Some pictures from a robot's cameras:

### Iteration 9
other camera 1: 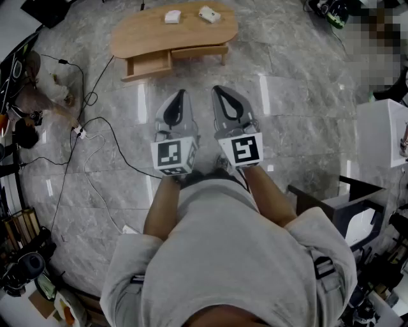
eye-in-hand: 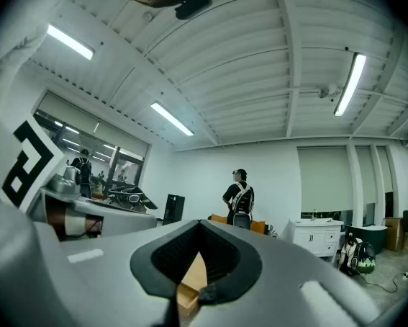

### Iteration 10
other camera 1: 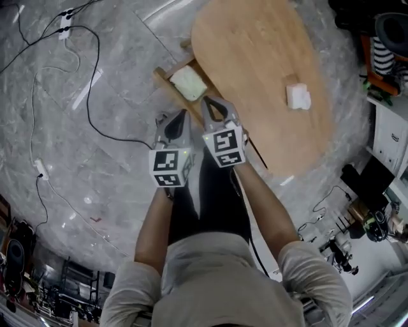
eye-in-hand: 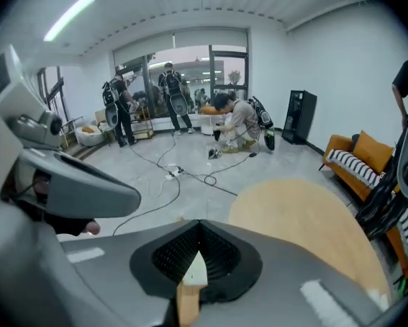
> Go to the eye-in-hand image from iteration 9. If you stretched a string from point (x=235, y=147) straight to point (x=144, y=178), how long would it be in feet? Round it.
approximately 10ft
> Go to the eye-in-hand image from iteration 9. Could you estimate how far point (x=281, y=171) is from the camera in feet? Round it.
approximately 7ft
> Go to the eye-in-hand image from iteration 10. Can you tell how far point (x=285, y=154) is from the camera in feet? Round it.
approximately 5ft
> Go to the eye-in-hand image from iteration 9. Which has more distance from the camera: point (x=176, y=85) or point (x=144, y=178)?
point (x=144, y=178)
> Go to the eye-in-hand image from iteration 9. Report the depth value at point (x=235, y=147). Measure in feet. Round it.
approximately 10ft
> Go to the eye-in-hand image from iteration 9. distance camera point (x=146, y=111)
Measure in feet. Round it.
approximately 8ft
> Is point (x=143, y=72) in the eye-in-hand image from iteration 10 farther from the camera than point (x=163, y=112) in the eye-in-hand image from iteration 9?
yes
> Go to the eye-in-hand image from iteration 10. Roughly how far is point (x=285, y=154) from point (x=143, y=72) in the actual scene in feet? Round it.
approximately 12ft
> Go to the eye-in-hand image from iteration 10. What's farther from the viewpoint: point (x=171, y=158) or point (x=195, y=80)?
point (x=195, y=80)
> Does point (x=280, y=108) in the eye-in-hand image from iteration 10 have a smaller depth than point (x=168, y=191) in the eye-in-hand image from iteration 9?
yes
